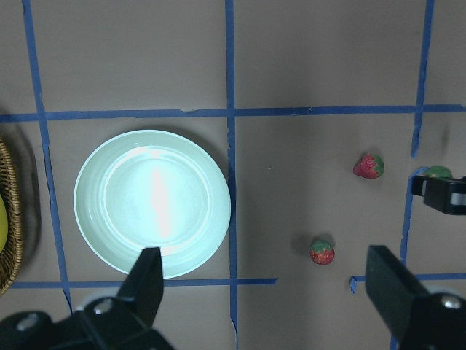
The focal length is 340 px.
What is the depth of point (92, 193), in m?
0.438
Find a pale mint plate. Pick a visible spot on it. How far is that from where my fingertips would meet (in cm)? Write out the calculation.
Where the fingertips would meet: at (263, 256), depth ~ 15.9 cm
Pale mint plate: at (151, 189), depth ~ 44.5 cm
Ahead = object depth - fingertip depth = 44.5 - 15.9 = 28.6 cm
Right of the fingertips ~ -12.6 cm
Down from the fingertips ~ -1.7 cm
Distance = sqrt(ahead**2 + right**2 + down**2) = sqrt(28.6**2 + (-12.6)**2 + (-1.7)**2) = 31.3 cm
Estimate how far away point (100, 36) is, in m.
0.408
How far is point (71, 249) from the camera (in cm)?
46.8
